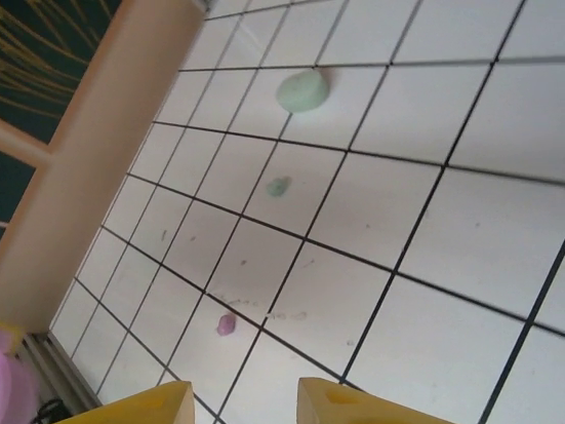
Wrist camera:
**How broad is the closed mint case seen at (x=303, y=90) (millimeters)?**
About 62 mm across.

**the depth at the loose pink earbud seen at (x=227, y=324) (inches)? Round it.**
Around 17 in.

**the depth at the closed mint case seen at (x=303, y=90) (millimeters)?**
Roughly 447 mm from the viewpoint.

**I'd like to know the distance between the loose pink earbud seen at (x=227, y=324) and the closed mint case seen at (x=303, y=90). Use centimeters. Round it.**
Around 27 cm.

